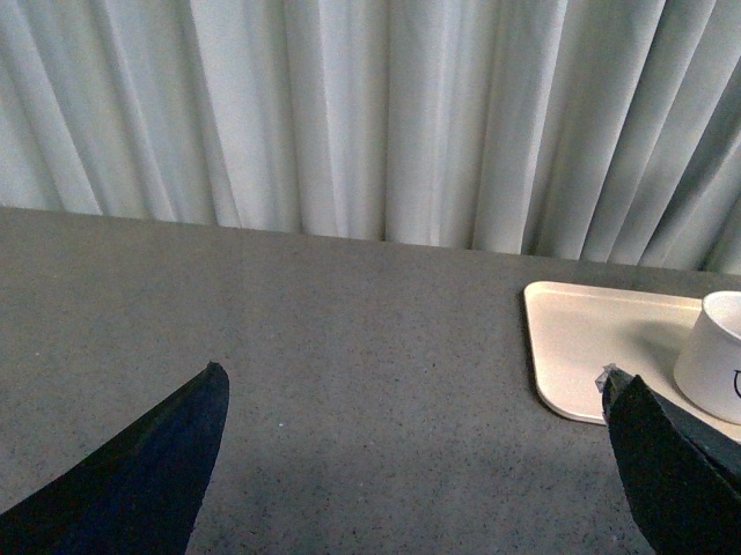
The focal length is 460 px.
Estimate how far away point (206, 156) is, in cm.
66.2
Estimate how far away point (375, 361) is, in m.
0.47
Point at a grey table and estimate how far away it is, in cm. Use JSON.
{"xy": [290, 347], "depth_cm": 48.3}
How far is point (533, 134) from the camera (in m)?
0.57
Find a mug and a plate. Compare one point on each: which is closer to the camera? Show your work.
Mug: pixel (718, 359), depth ≈ 37.9 cm
Plate: pixel (592, 335), depth ≈ 50.9 cm
Depths: 37.9 < 50.9
Closer to the camera: mug
